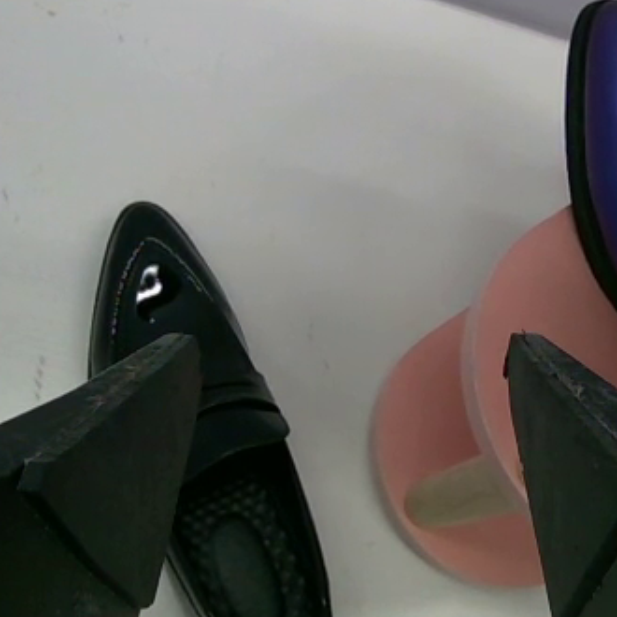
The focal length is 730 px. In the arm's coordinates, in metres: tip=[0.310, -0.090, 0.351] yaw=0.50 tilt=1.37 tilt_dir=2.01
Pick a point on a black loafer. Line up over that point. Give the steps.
Black loafer: at (245, 554)
Spot straight below the gripper: (222, 530)
Gap right in the image ≈ 0.014 m
Gap up in the image ≈ -0.011 m
Image right, in the arm's axes = (cos(yaw), sin(yaw)) = (cos(0.50), sin(0.50)) = (0.878, 0.479)
Image up, in the arm's axes = (-sin(yaw), cos(yaw)) = (-0.479, 0.878)
Move = gap right × image right + gap up × image up = 0.014 × (0.878, 0.479) + (-0.011) × (-0.479, 0.878) = (0.018, -0.003) m
Target = tip + move = (0.310, -0.090) + (0.018, -0.003) = (0.328, -0.093) m
Length of the move = √(0.018² + (-0.003)²) = 0.018 m
Already lined up (within 0.02 m)? 0.018 < 0.02, so yes
